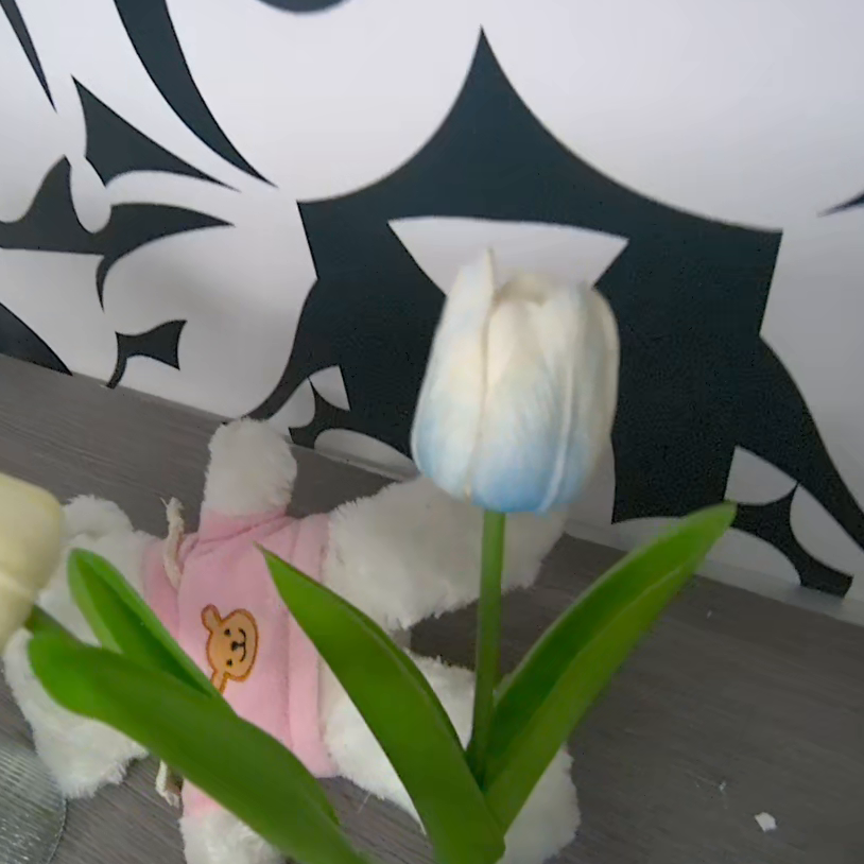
Query: Find the true width of the blue tulip.
[A] 18.5 cm [B] 5.9 cm [C] 10.5 cm [D] 3.4 cm
Result: [D]
Query: How far does the camera sit from the blue tulip?
[A] 22.2 cm [B] 12.2 cm [C] 40.5 cm [D] 73.9 cm
Result: [B]
